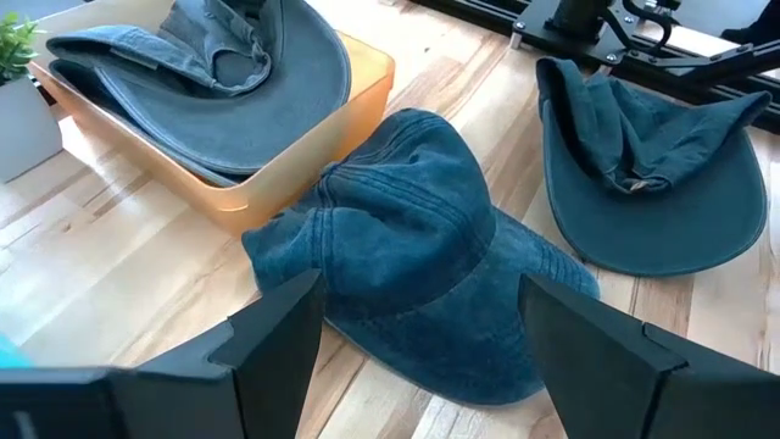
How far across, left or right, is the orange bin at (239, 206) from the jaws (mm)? Left: 109 millimeters.
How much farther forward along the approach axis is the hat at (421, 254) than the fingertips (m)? 0.109 meters.
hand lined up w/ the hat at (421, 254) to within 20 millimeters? No.
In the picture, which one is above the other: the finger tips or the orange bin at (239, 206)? The orange bin at (239, 206).
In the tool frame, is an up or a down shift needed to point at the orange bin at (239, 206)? Down.
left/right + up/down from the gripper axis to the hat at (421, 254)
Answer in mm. Right: 5 millimeters, then down: 38 millimeters.
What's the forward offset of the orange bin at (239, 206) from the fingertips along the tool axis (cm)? 14.5 centimeters.
